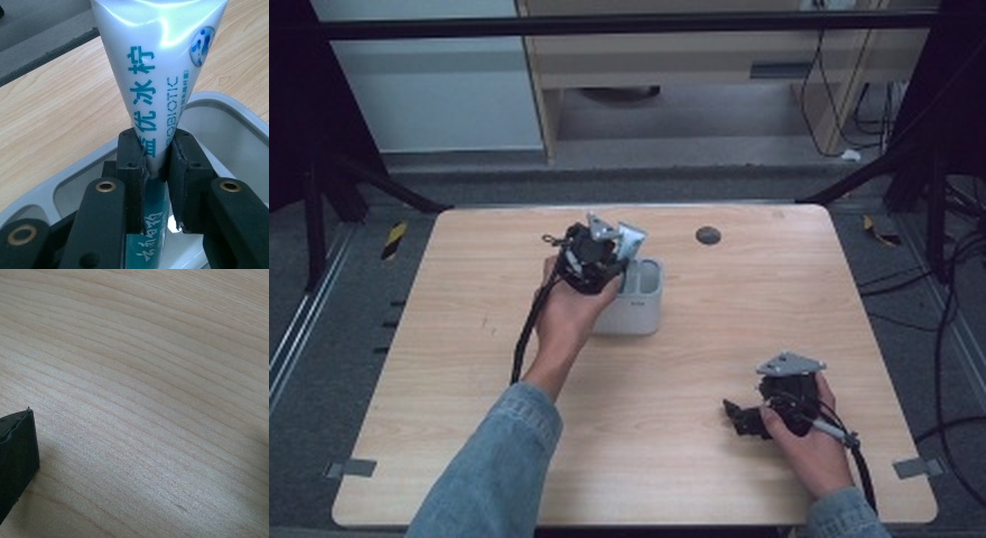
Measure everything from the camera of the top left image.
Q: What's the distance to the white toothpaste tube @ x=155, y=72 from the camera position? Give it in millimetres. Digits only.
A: 68
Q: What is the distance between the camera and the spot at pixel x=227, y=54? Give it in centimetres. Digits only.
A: 32.1
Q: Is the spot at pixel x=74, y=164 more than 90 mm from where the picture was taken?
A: Yes
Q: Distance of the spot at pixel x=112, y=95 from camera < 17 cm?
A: No
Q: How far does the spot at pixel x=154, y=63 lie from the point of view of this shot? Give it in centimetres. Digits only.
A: 6.6
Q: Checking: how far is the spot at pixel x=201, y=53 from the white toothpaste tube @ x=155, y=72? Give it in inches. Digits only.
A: 0.6
